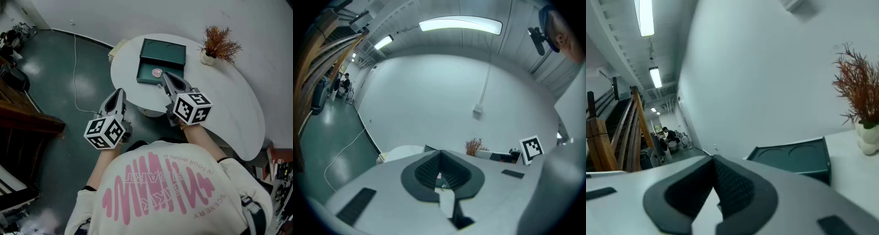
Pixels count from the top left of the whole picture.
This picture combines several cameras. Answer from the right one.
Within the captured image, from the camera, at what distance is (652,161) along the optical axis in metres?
1.798

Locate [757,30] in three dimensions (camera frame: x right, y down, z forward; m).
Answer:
(0.161, -0.476, 0.505)

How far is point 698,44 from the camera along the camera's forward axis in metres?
1.084

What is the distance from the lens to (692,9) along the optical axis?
86.8cm

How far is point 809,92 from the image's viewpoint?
1.500ft

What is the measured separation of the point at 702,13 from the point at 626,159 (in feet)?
6.523

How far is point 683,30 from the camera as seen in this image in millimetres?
1293

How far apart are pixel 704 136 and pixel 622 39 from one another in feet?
7.611

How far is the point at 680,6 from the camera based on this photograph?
0.982 metres

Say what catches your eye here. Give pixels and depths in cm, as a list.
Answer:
- box (793, 156): 30.5 cm

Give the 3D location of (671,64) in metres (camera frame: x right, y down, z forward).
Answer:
(-1.596, -1.397, 2.368)

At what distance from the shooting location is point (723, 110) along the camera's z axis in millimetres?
1183

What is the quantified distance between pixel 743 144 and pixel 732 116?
294mm

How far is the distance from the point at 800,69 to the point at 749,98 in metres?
0.405

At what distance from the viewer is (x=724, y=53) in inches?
31.54

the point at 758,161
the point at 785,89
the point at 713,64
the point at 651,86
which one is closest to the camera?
the point at 758,161

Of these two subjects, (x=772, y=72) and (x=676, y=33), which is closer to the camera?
(x=772, y=72)

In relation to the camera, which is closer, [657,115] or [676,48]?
[676,48]
